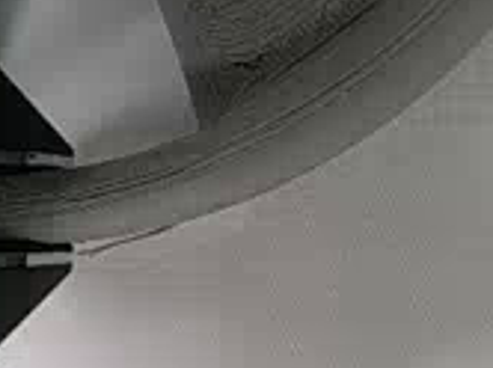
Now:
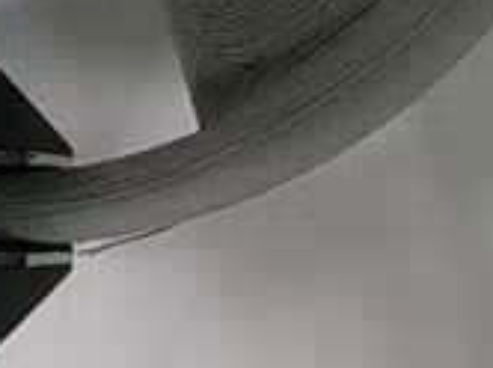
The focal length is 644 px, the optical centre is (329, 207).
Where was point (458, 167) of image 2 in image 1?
out of view
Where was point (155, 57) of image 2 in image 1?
out of view
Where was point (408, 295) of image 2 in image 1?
out of view
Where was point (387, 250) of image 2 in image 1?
out of view
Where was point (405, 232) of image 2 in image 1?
out of view
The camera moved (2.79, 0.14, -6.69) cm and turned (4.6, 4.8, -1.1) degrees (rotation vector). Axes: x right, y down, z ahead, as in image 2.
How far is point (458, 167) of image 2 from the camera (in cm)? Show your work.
In image 1: out of view, so can't triangulate
Depth: about 23.8 cm
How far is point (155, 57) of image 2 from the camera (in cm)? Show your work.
In image 1: out of view, so can't triangulate
Depth: about 24.2 cm
